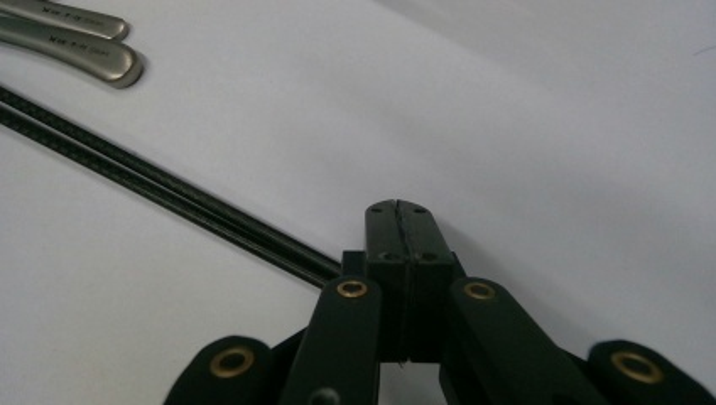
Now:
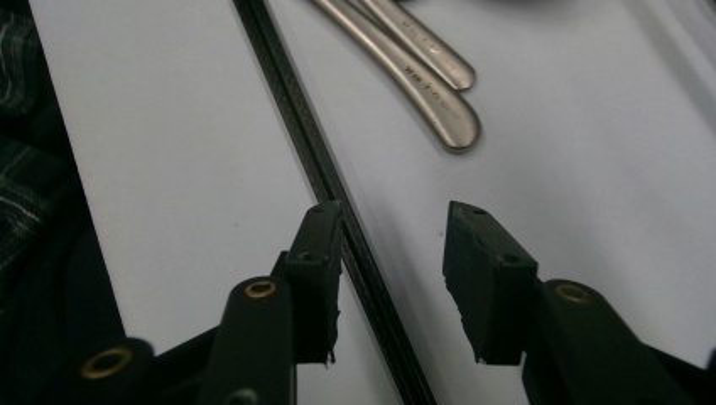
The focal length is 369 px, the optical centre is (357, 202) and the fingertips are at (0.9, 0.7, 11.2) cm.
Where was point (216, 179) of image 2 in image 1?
out of view
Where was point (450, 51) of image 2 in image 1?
[93, 14]
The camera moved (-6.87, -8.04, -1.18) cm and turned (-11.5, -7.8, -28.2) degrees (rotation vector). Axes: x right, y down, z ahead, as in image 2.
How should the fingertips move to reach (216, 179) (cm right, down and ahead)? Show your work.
Same point in image 1: out of view, so can't triangulate
Estimated depth ≈ 14.1 cm
Right of the camera = (x − centre x) × depth / focal length = (216 − 357) × 14.1 / 369 = -5.4 cm
Down from the camera = (y − centre y) × depth / focal length = (179 − 202) × 14.1 / 369 = -0.9 cm
From the fingertips = (right, down, depth) − fingertips = (-5.4, -0.9, 14.1) − (0.9, 0.7, 11.2) = (-6.3, -1.6, 2.9) cm
Would closing now pinch that exact spot? no
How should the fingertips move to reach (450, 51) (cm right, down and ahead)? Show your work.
Same point in image 1: (93, 14)
Lens distortion: small
Corrected for the turn = (93, 14) rotated by (11.5, 7.8, 28.2) degrees = (270, -178)
Shift in y = -178 − 51 = -229 px
Pixels from centre = -178 − 202 = -380 px
Depth = (focal length × move down − pixels from centre × move ahead) / shift = (369 × (-8.04) − (-380) × (-1.18)) / (-229) = (-2966.76 − 448.4) / (-229) = -3415.16 / (-229) = 14.9 cm
Right of the camera = (x − centre x) × depth / focal length = (450 − 357) × 14.9 / 369 = 3.8 cm
Down from the camera = (y − centre y) × depth / focal length = (51 − 202) × 14.9 / 369 = -6.1 cm
From the fingertips = (right, down, depth) − fingertips = (3.8, -6.1, 14.9) − (0.9, 0.7, 11.2) = (2.9, -6.8, 3.7) cm
Would closing now pinch that exact spot? no
